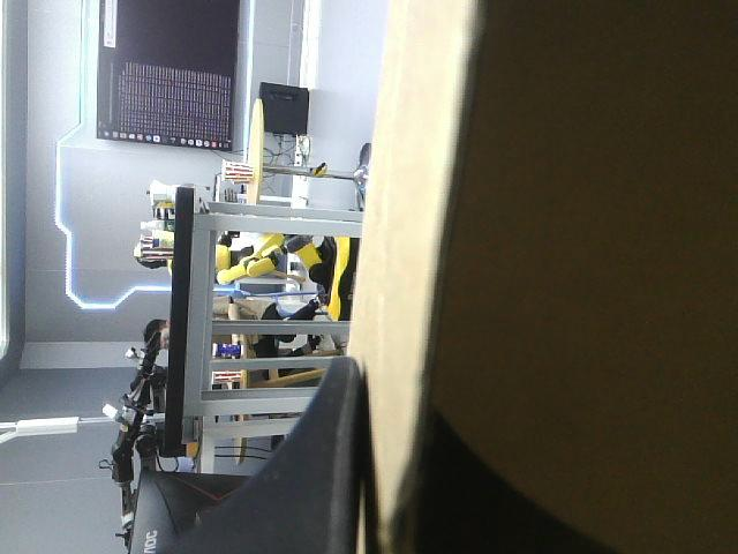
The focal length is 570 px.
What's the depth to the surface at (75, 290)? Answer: 5899 millimeters.
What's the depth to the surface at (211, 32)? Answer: 5775 millimeters.
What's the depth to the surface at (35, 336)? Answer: 5903 millimeters.
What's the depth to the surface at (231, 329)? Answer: 2772 millimeters.
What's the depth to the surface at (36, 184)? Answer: 5648 millimeters.
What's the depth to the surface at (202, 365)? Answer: 1782 millimeters.
